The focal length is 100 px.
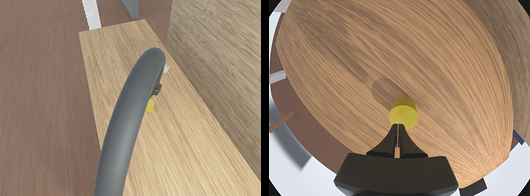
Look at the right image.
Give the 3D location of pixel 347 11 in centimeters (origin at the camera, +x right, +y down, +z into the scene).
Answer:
(-11.4, -19.0, 12.6)

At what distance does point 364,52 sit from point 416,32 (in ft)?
0.345

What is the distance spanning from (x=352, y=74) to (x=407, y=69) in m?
0.114

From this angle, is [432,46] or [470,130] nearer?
[432,46]

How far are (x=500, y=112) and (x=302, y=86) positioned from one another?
26.24 inches

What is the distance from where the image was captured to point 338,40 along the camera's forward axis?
0.503 feet

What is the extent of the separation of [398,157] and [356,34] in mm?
350

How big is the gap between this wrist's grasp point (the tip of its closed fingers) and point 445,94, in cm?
11.7

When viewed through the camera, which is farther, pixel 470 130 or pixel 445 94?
pixel 470 130

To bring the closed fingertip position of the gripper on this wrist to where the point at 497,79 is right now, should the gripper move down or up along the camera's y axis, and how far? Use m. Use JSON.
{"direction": "up", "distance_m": 0.096}

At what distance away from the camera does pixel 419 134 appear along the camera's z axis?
222mm

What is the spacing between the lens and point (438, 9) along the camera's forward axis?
116 mm

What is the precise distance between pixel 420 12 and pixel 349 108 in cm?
26.2

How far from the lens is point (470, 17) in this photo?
10.9 centimetres

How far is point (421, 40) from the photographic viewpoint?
5.75 inches

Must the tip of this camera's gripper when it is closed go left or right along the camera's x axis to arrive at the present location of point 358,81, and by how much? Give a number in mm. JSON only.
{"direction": "left", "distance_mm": 84}

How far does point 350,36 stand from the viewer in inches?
5.91

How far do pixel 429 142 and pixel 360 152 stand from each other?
0.764 feet

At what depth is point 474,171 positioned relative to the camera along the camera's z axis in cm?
32.2

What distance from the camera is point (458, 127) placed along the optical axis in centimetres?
20.6

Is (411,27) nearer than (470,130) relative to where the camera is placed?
Yes

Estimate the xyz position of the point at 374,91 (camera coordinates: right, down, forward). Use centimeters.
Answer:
(-5.1, -1.4, 19.0)

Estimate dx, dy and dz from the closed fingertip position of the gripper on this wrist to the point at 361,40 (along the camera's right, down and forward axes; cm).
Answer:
(-7.3, -16.0, 1.3)

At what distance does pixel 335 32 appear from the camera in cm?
14.6

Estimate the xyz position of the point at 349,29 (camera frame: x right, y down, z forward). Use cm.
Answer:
(-10.6, -14.4, 14.4)
